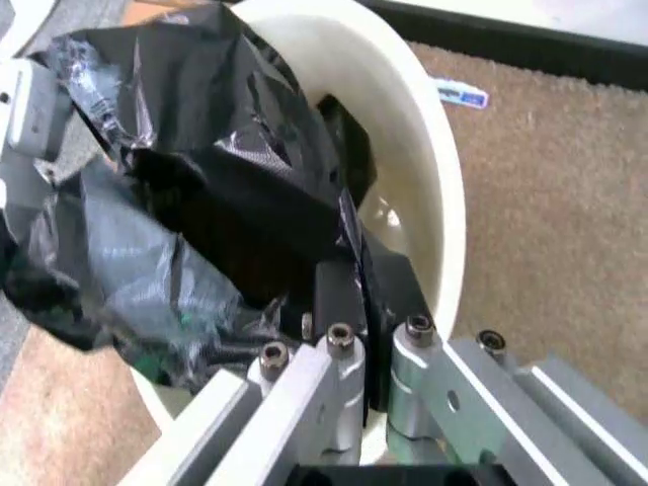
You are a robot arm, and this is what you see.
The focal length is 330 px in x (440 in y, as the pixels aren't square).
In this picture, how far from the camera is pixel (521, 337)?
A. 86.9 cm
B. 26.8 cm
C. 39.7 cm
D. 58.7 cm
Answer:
C
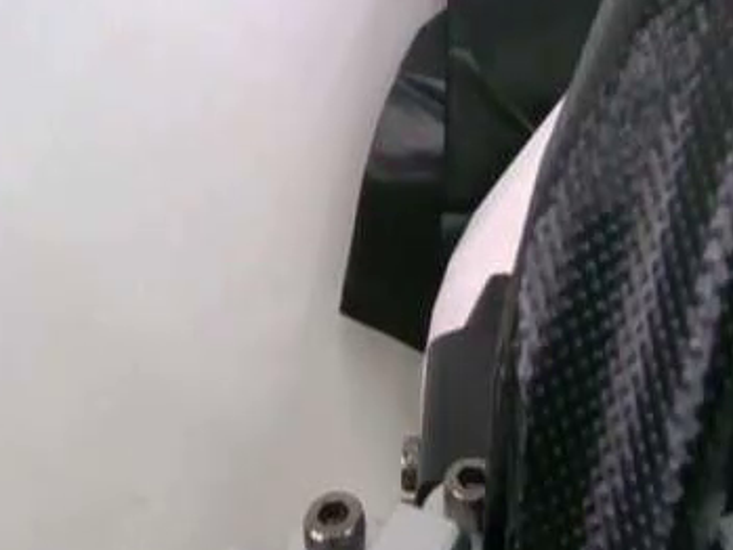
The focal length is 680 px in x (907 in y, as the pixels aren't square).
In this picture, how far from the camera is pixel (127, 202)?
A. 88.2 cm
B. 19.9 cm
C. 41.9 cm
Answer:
C
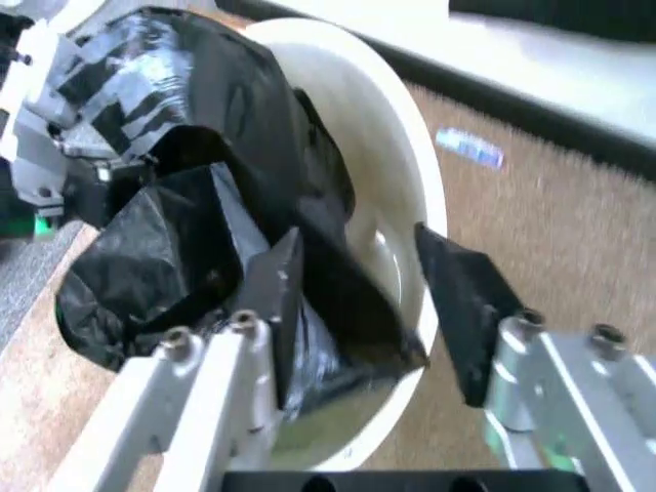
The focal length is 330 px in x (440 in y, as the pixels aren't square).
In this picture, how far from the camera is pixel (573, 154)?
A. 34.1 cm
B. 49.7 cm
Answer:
B
